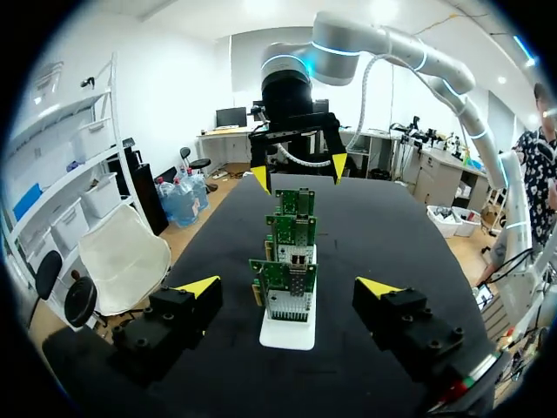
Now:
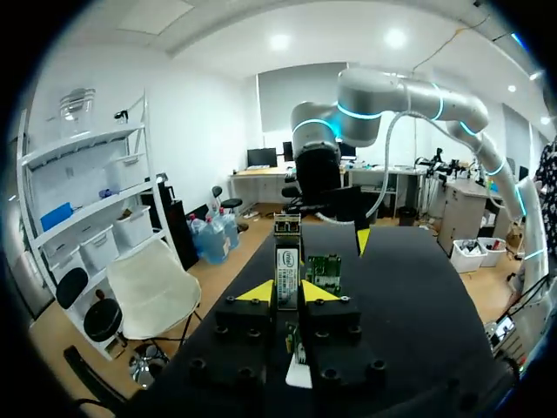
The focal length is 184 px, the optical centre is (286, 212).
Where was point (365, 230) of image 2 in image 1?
[341, 155]
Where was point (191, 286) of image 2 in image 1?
[162, 251]
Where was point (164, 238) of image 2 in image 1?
[132, 204]
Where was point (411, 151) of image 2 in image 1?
[386, 118]
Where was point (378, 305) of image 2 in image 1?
[356, 252]
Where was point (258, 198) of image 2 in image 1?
[227, 158]
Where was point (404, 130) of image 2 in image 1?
[380, 96]
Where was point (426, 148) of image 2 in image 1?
[403, 116]
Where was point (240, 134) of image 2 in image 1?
[210, 95]
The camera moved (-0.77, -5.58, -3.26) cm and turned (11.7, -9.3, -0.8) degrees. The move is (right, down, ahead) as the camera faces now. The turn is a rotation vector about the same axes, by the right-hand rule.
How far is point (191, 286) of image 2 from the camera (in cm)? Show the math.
In image 1: (162, 251)
Lens distortion: too large to triangulate
Depth by eye ≈ 87.3 cm
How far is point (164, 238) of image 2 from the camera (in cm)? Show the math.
In image 1: (132, 204)
Lens distortion: too large to triangulate
Depth by eye ≈ 133.7 cm
